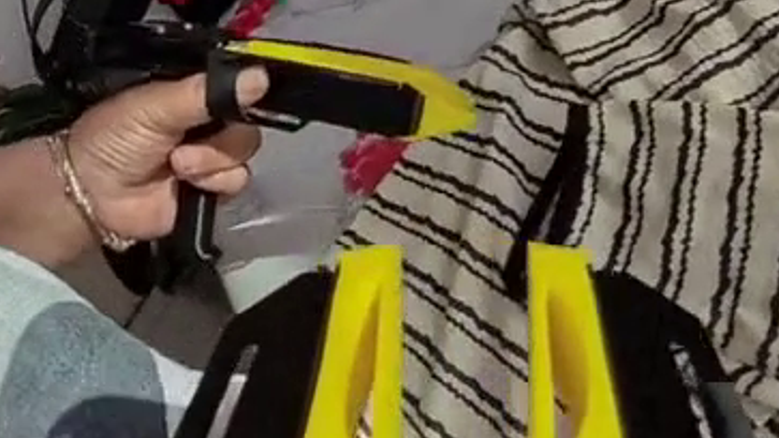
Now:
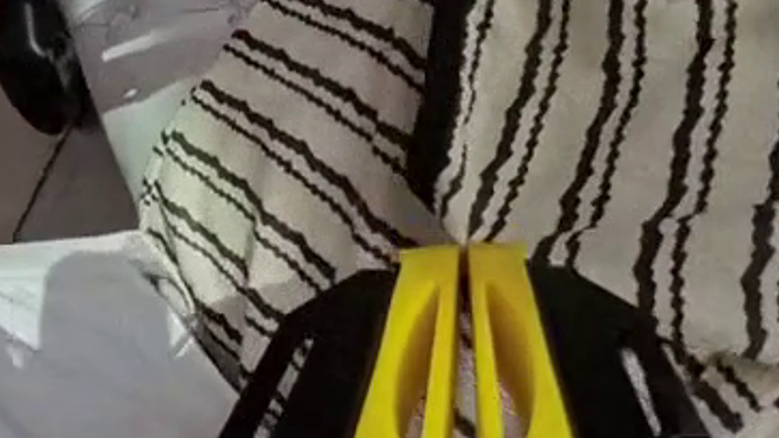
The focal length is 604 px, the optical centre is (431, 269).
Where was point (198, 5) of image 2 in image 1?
[308, 201]
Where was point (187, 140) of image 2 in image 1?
hidden
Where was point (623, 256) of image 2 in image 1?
hidden
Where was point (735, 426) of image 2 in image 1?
out of view
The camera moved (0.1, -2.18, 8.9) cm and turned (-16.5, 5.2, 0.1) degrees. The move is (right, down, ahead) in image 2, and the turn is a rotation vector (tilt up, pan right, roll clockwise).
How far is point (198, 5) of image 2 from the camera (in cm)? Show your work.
Match in image 1: (308, 201)
Lens distortion: too large to triangulate
Depth by eye: about 27.0 cm
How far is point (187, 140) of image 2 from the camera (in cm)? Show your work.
Match in image 1: hidden, so can't triangulate
Depth by eye: about 24.9 cm
